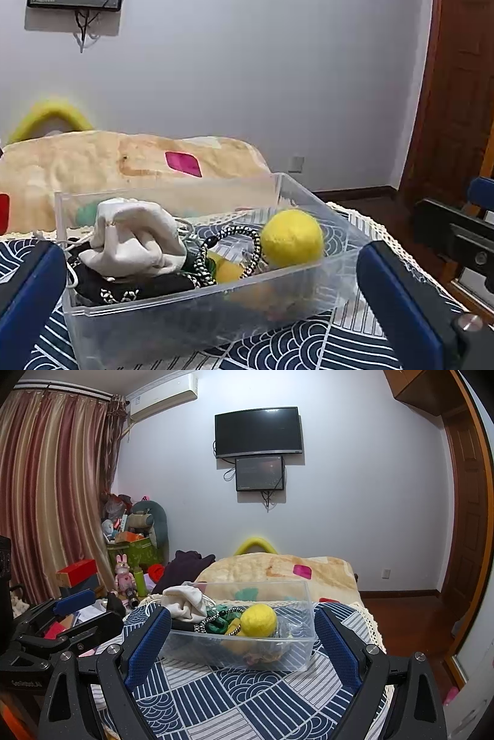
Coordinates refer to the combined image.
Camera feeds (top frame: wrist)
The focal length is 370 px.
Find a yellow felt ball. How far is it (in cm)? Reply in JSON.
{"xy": [292, 238], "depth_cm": 26.6}
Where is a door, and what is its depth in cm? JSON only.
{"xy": [464, 55], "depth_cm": 179.6}
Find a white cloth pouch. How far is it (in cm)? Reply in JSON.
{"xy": [141, 243], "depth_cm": 24.0}
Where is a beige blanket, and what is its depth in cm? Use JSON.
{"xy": [123, 169], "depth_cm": 79.4}
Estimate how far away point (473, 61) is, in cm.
173.2
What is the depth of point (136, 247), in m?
0.229
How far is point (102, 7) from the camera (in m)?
1.395
